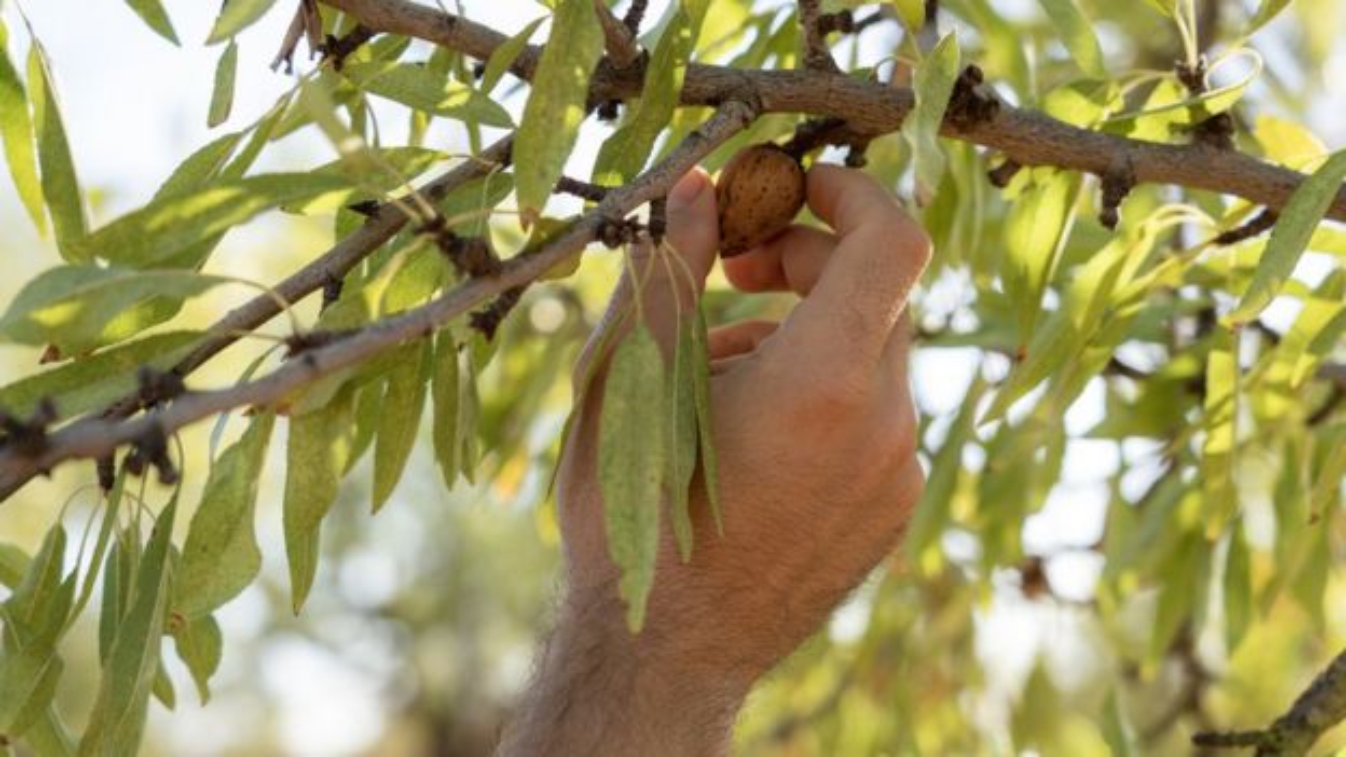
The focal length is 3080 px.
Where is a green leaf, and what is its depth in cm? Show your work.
Pixel: (633, 464)
Opposite edges: (633, 630), (639, 324)
Apparent size = √((639 − 633)² + (630 − 324)²) = 306 px
Actual size ≈ 7.2 cm
Depth = focal length × actual size / apparent size = 3080 × 7.2 / 306 = 72.5 cm
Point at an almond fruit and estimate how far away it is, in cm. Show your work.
Pixel: (758, 197)
Opposite edges: (728, 255), (781, 149)
Apparent size = √((781 − 728)² + (255 − 149)²) = 119 px
Actual size ≈ 3.3 cm
Depth = focal length × actual size / apparent size = 3080 × 3.3 / 119 = 85.4 cm
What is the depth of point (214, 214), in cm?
71.7
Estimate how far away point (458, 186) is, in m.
0.81
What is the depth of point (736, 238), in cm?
89.0
